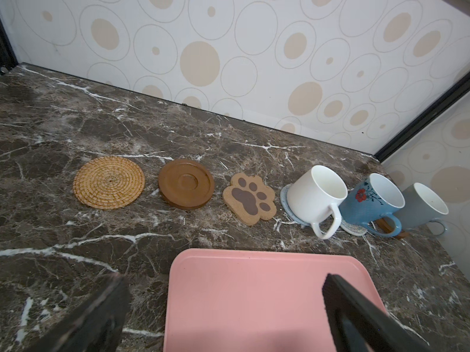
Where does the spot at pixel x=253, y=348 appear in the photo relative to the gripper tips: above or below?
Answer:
below
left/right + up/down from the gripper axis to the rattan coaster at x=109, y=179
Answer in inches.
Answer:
left by 7.7 in, down by 2.7 in
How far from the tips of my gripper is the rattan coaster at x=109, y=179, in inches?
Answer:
12.6 in
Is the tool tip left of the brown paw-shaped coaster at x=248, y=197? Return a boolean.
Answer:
true
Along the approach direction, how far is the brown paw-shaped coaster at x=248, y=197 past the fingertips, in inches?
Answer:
11.5 in
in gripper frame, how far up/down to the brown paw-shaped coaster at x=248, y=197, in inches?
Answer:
down by 5.3 in
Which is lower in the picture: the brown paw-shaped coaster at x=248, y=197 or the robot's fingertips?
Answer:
the robot's fingertips
